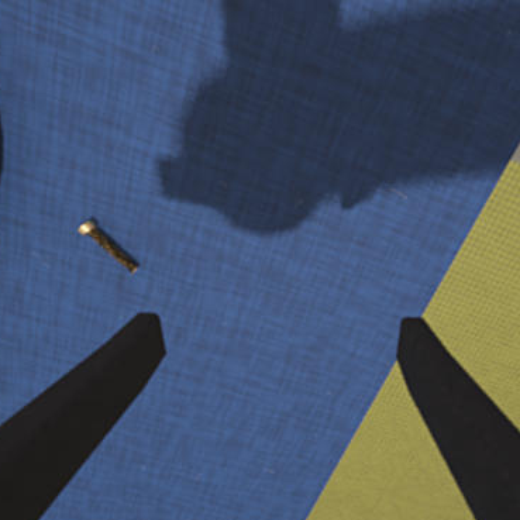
**How much more must the gripper move forward for its fingers to be level with the bolt (m)?**
The forward distance from the fingertips along the tool axis to the bolt is 0.140 meters.

**How far must the jaws travel forward to reach the level of point [382, 40] (m)?**
Measured along the approach axis, the fingertips are short of point [382, 40] by 0.160 meters.

**if the hand moves 0.1 meters straight ahead, does it still fall short of point [484, 112]
(Y/N)**
Y

**If I wanted my jaws lined up with the bolt, how far would I slide sideways (m)?**
The left/right displacement of the bolt relative to the tool tip is 0.140 meters to the left.

